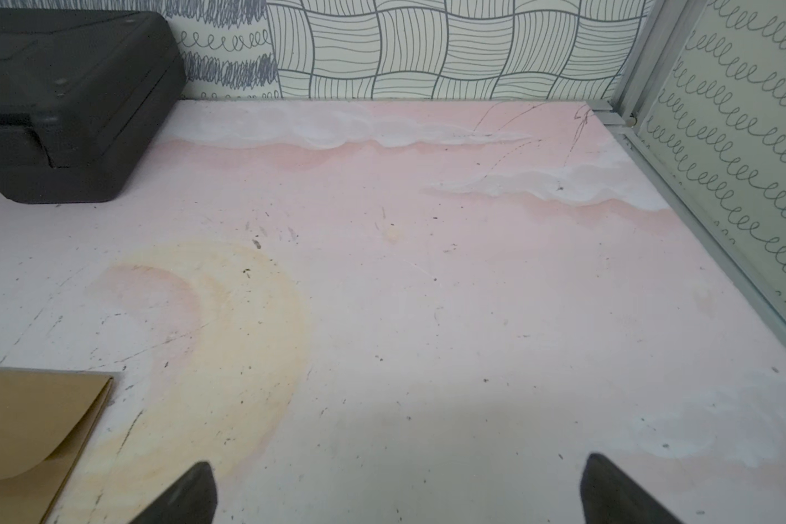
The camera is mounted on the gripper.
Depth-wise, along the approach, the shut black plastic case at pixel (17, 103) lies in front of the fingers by 0.172 m.
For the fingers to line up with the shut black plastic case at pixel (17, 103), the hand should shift 0.225 m left.
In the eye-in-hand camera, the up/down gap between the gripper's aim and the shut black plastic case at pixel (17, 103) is 0.071 m up.
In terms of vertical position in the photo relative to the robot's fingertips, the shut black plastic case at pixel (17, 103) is further up.
